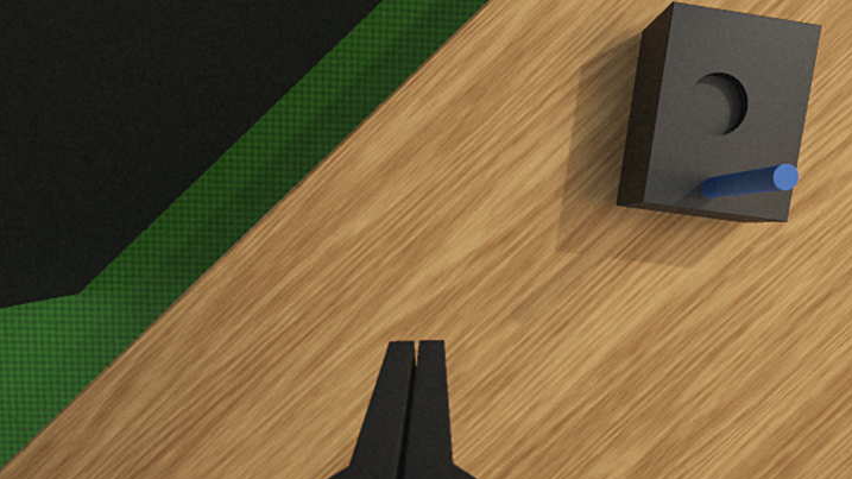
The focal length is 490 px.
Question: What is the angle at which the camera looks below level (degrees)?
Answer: 88°

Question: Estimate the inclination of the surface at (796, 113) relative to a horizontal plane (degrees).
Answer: 0°

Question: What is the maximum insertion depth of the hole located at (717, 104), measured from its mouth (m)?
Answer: 0.006 metres

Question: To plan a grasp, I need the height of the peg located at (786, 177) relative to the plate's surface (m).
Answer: 0.050 metres

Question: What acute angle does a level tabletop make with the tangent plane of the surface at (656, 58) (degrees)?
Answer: 90°

